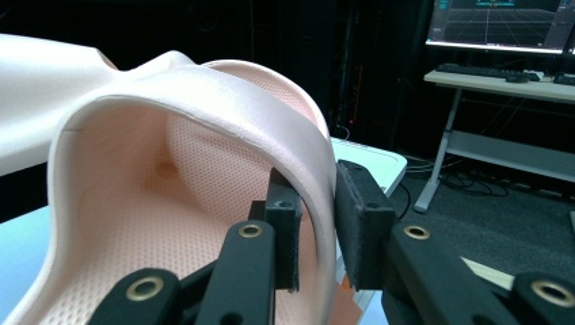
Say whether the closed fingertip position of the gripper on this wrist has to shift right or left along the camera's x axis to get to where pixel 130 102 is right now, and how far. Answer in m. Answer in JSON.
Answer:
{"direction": "left", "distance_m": 0.056}

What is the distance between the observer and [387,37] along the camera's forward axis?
171.1 centimetres

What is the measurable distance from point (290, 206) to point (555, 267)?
1802 mm

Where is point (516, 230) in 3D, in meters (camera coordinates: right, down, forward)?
(1.214, 0.356, 1.543)

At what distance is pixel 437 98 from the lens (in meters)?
1.957

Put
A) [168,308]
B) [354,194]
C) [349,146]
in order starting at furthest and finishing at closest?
[349,146] > [354,194] > [168,308]

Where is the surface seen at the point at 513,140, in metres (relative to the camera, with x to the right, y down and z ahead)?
(1.352, -0.141, 1.739)

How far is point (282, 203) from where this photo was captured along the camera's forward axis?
0.080 m

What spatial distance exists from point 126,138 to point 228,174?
60mm

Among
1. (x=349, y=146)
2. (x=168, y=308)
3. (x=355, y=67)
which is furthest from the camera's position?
(x=355, y=67)

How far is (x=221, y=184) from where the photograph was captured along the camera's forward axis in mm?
182

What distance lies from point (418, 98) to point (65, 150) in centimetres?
220.3

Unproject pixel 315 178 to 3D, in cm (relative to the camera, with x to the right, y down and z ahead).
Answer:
(0.9, 0.4, 8.8)

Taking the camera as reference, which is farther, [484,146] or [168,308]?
[484,146]

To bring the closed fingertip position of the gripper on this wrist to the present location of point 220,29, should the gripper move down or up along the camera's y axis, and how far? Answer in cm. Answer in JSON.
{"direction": "up", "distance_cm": 65.8}

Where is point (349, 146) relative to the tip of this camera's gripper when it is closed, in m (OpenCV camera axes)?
(0.067, -0.029, 0.245)

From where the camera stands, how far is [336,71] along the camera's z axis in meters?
1.841

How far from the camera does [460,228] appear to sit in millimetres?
1562

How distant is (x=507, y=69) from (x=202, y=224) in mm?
1905

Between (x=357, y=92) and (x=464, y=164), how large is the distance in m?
0.894

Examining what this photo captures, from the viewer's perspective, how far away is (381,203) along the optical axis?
78 mm

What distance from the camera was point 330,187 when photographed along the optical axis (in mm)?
100

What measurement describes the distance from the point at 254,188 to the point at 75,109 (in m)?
0.104

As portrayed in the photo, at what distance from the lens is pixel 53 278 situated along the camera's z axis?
11.4 centimetres

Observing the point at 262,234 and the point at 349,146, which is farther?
the point at 349,146

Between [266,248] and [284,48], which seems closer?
[266,248]

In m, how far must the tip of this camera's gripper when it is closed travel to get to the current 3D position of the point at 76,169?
0.092
